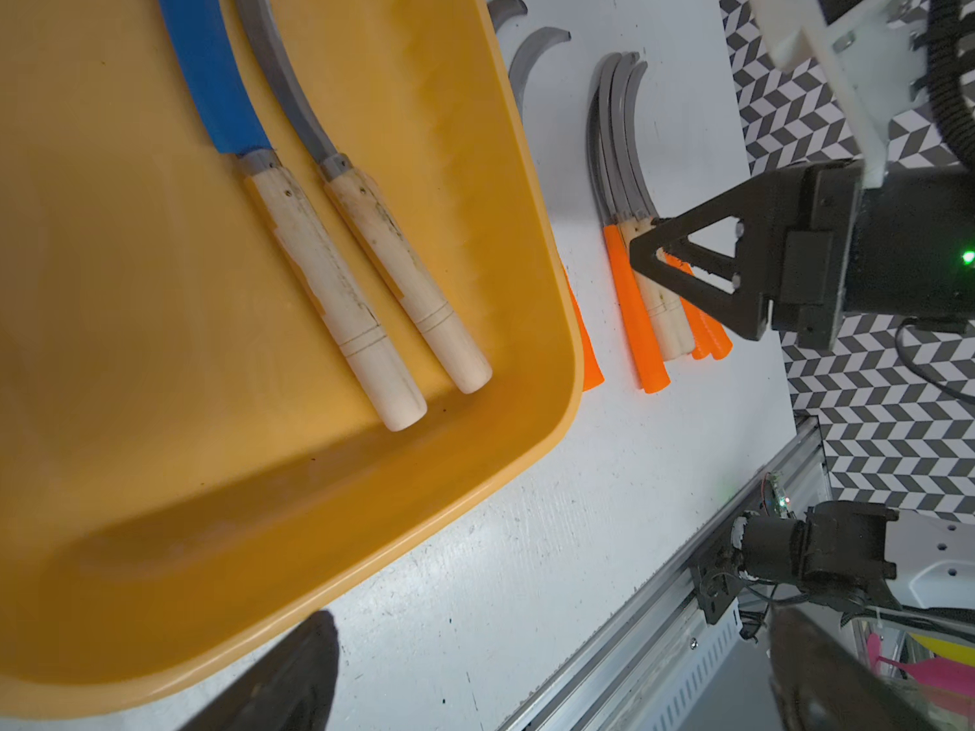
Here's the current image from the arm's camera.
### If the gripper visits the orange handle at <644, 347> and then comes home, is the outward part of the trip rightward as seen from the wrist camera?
Yes.

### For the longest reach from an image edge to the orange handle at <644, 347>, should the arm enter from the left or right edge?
Left.

